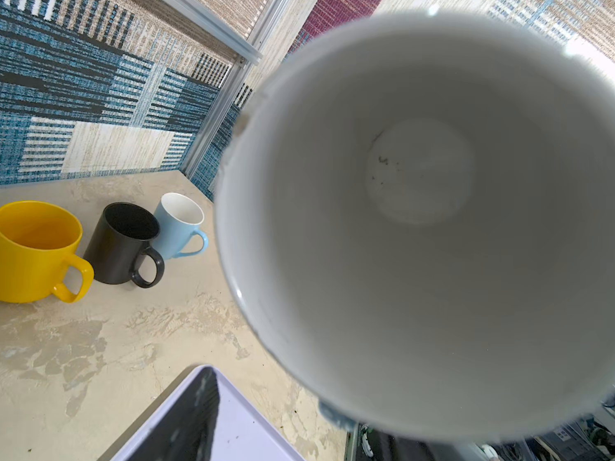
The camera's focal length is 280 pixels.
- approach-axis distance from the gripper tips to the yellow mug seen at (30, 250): 7.8 in
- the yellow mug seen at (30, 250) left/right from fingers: 11.8 in left
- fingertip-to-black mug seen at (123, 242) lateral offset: 10.0 in left
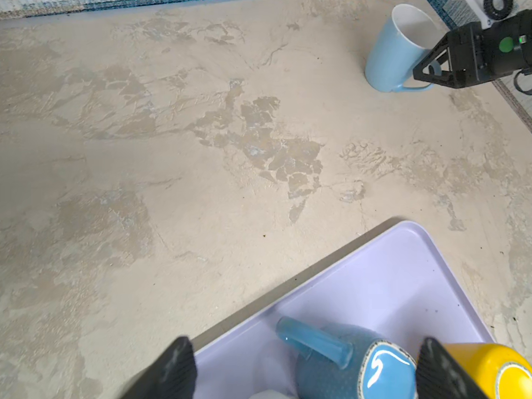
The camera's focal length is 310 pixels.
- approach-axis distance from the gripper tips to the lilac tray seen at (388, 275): 8.9 in
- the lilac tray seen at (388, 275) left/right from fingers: 3.6 in right
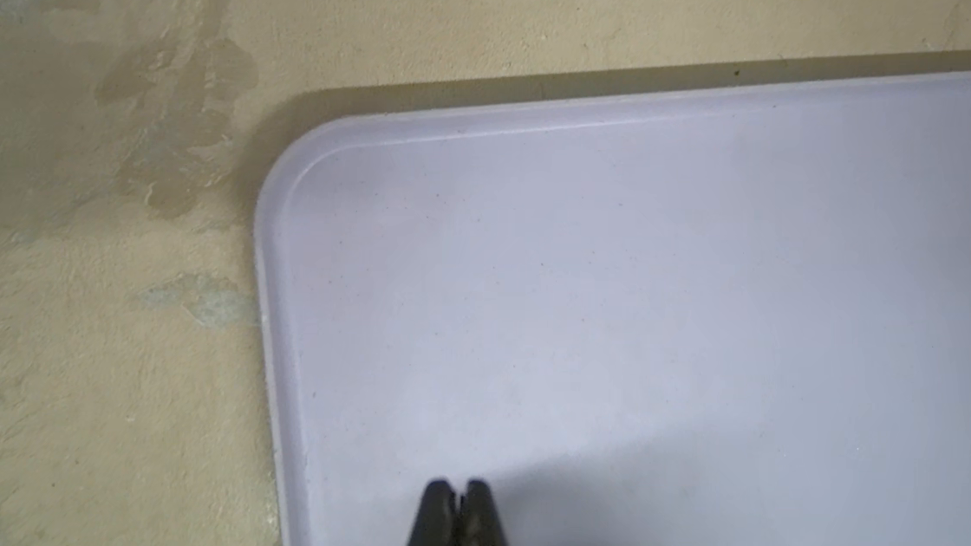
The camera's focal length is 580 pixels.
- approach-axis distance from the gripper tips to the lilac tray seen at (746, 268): 5.3 in
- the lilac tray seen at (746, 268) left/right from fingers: 4.4 in right
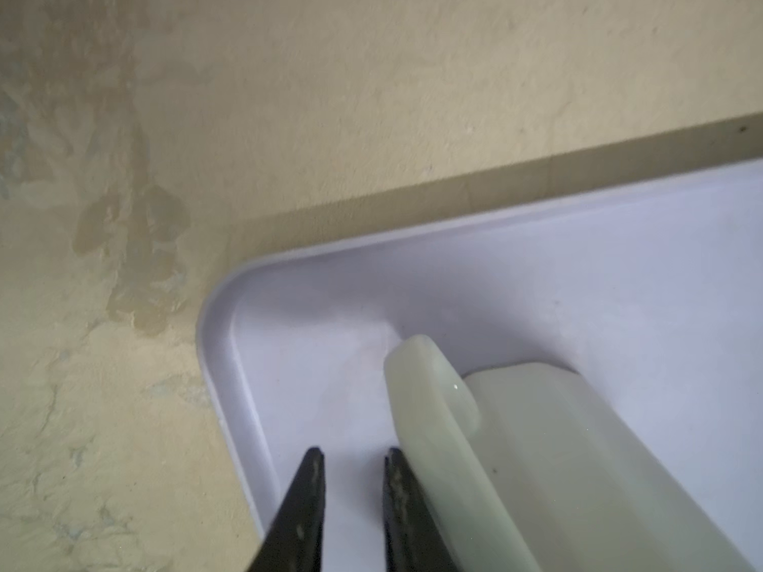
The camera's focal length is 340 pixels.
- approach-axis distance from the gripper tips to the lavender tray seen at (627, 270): 1.8 in
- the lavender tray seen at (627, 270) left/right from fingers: 3.8 in right
